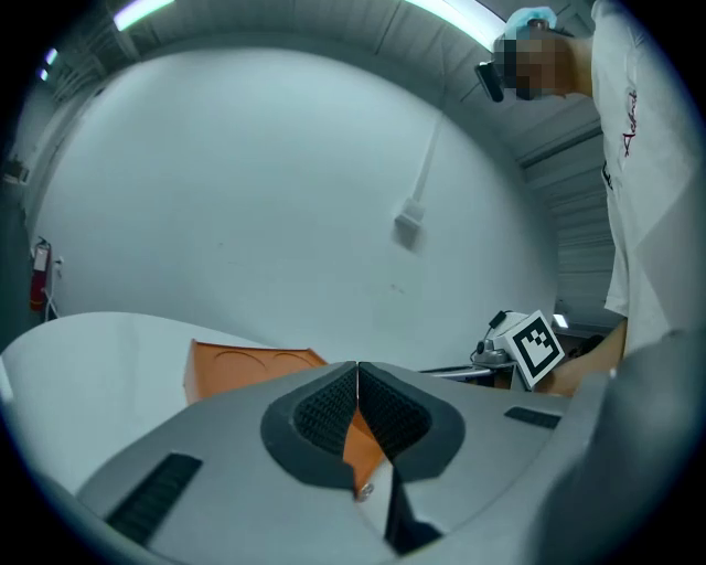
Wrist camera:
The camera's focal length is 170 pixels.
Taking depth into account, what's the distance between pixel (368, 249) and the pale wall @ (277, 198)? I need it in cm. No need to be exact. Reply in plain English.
The real-world distance between pixel (368, 249) and the pale wall @ (277, 198) is approximately 34 cm.
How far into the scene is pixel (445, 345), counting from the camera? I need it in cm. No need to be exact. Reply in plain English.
Along the camera's viewing axis, pixel (445, 345) is 63 cm out.
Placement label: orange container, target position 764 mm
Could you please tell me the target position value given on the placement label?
The target position on the label is 764 mm.
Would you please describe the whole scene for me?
A grey gripper with black textured pads is in the foreground, in front of a white table with an orange container on it. Behind the table is a plain pale wall, with a red fire extinguisher off to the left. On the right, a person in a white shirt stands near a cube with a black and white square pattern.
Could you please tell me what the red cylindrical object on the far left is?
A fire extinguisher.
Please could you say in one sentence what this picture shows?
It shows a fisheye view past a gripper toward a white table with an orange container, with a person in a white shirt standing on the right.
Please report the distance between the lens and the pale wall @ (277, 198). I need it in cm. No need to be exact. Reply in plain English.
In this image, the depth of the pale wall @ (277, 198) is roughly 47 cm.
